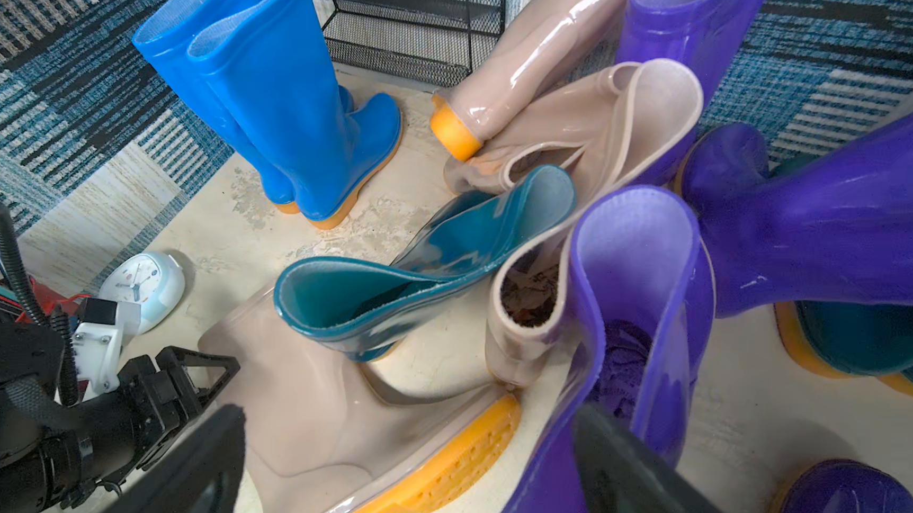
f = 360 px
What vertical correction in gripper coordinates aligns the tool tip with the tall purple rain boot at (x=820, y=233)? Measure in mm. down 27 mm
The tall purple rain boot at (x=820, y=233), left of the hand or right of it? right
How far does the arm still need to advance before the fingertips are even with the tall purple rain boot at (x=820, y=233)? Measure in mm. 161 mm
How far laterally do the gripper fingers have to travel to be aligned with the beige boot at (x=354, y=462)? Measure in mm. left 52 mm
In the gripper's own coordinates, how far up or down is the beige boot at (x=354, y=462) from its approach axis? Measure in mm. down 232 mm
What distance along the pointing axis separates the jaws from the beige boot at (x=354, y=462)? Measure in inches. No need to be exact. 5 in
